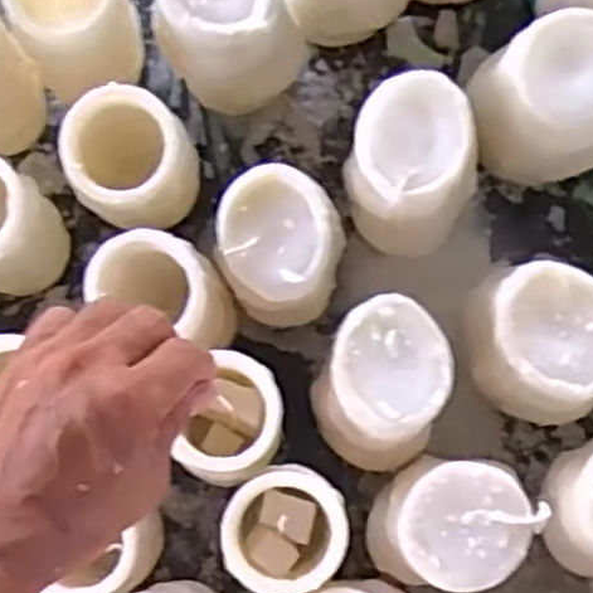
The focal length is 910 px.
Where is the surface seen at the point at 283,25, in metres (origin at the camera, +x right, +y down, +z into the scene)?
(-0.007, -0.140, 0.489)

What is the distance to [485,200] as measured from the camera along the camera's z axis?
0.57 m

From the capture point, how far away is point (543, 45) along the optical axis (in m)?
0.47

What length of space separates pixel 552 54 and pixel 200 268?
0.666 feet

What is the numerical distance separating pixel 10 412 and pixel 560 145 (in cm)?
30.4

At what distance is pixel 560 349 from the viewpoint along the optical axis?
1.474 ft

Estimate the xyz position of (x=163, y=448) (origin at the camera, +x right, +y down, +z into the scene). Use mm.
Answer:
(-57, 65, 383)

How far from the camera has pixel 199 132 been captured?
572mm

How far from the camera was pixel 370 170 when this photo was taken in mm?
463

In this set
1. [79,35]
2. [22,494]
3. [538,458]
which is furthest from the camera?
[538,458]

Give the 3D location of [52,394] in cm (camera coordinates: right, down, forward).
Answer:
(-9.6, 3.8, 35.1)

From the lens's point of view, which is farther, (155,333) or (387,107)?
(387,107)

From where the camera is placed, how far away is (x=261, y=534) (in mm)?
443

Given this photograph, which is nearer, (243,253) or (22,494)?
(22,494)

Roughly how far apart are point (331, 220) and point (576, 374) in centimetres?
14.1

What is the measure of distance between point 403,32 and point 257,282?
21.4cm

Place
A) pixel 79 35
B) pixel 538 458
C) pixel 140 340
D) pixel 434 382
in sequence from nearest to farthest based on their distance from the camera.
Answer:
pixel 140 340
pixel 434 382
pixel 79 35
pixel 538 458

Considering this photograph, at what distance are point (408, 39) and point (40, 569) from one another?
39.0 cm

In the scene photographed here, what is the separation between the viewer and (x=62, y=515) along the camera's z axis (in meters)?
0.34

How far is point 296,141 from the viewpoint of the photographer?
0.57m

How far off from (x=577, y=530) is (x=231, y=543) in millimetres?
165

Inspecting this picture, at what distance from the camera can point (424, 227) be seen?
1.562 ft
